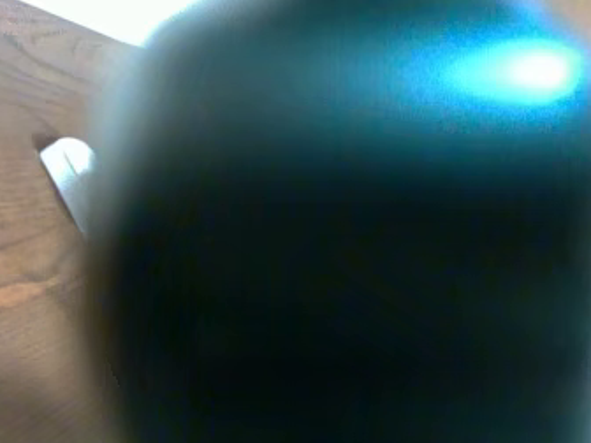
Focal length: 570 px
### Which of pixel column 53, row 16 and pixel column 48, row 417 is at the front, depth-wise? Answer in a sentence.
Checking pixel column 53, row 16 against pixel column 48, row 417, the one with less depth is pixel column 48, row 417.

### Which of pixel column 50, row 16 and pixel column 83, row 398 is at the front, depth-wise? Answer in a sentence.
Checking pixel column 50, row 16 against pixel column 83, row 398, the one with less depth is pixel column 83, row 398.

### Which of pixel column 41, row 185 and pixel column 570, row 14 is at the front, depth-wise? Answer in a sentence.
Checking pixel column 41, row 185 against pixel column 570, row 14, the one with less depth is pixel column 41, row 185.

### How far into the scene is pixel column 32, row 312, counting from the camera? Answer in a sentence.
By my estimate, pixel column 32, row 312 is 47.1cm from the camera.

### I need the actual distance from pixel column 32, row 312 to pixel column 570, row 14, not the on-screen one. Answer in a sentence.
The vector from pixel column 32, row 312 to pixel column 570, row 14 has a length of 81.3cm.

